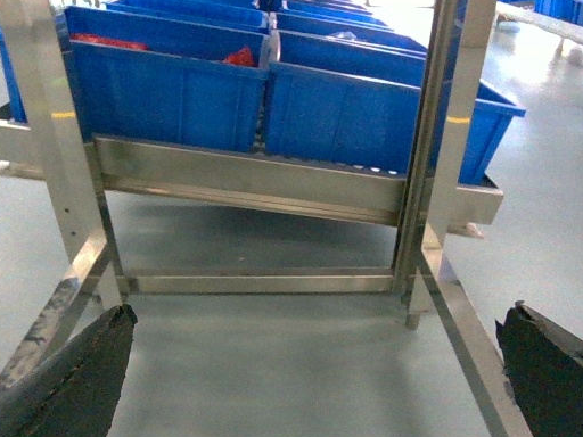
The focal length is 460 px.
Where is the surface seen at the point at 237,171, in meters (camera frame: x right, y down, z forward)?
(-0.099, -0.086, 0.834)

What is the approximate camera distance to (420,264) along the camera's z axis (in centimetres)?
78.7

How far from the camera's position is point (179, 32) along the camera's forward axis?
1050 mm

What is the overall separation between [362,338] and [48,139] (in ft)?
2.158

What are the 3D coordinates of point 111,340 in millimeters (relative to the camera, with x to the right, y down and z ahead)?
(-36, 25, 91)

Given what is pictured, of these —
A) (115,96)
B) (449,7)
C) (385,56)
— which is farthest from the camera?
(385,56)

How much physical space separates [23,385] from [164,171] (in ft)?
2.579

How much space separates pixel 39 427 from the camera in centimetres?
6.9

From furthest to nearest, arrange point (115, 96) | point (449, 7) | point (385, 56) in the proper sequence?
point (385, 56) → point (115, 96) → point (449, 7)

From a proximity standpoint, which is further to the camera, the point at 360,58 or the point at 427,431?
the point at 360,58

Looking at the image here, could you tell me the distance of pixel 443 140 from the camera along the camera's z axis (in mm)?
702

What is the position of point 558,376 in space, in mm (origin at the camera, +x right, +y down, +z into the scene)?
(47, 28, 82)

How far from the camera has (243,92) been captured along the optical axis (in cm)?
80.5

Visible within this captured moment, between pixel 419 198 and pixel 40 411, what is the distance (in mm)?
765

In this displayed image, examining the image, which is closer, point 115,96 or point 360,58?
point 115,96

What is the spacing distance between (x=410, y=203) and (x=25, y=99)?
65.4 cm

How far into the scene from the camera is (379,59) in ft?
3.663

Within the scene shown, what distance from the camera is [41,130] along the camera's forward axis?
718mm

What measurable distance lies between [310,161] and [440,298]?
35.1cm

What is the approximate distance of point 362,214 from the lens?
2.927 feet

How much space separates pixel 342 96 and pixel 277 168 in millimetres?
175

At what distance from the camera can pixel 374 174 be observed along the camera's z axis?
33.69 inches
